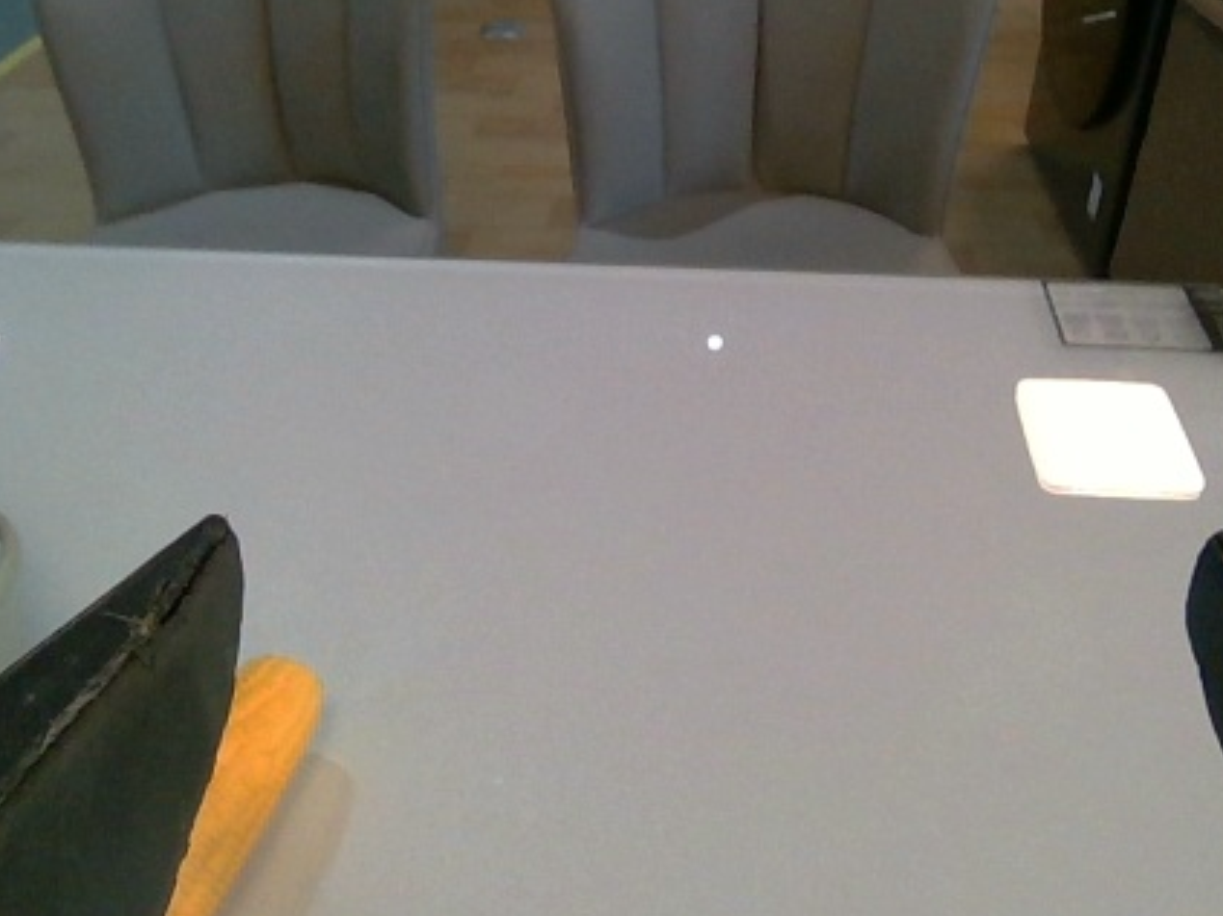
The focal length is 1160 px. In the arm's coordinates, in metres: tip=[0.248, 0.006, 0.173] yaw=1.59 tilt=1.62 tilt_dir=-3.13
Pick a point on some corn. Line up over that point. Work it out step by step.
Corn: pixel (235, 784)
Going straight down, the gripper lands: below the image
Error right in the image ≈ -0.158 m
Error up in the image ≈ 0.217 m
Image right, in the arm's axes = (cos(yaw), sin(yaw)) = (cos(1.59), sin(1.59)) = (-0.019, 1.000)
Image up, in the arm's axes = (-sin(yaw), cos(yaw)) = (-1.000, -0.019)
Move = error right * image right + error up * image up = -0.158 * (-0.019, 1.000) + 0.217 * (-1.000, -0.019) = (-0.214, -0.162) m
Target = tip + move = (0.248, 0.006) + (-0.214, -0.162) = (0.034, -0.156) m
Length of the move = sqrt((-0.214)^2 + (-0.162)^2) = 0.268 m
Already lined up (within 0.02 m)? 0.268 >= 0.02, so no
